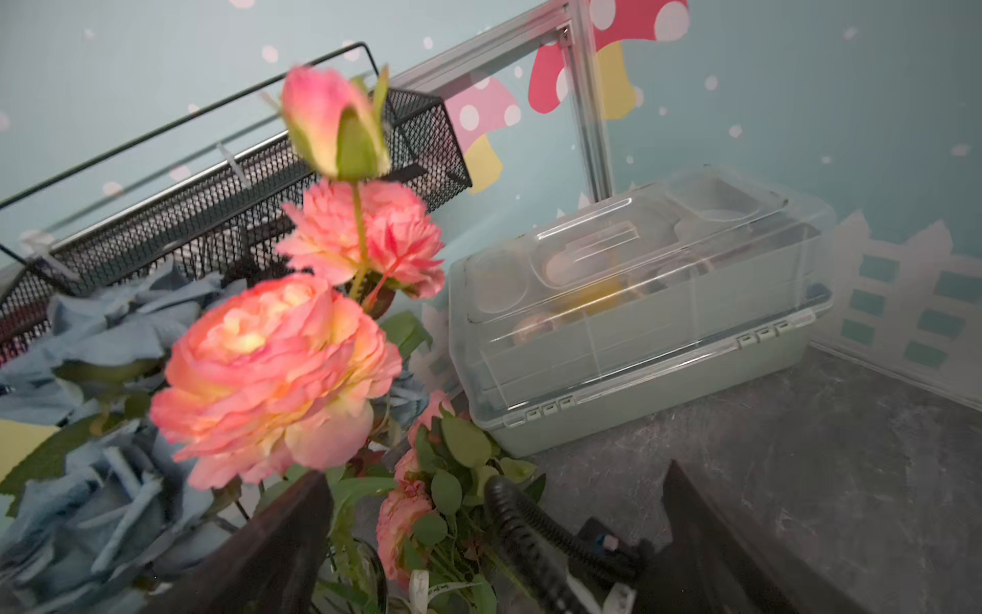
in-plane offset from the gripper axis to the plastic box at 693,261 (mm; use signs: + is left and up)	[-194, -34]
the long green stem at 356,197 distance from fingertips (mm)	109
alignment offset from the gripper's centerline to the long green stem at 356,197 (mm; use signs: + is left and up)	[54, 61]
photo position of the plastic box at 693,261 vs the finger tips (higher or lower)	higher
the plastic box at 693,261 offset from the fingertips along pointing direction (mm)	253
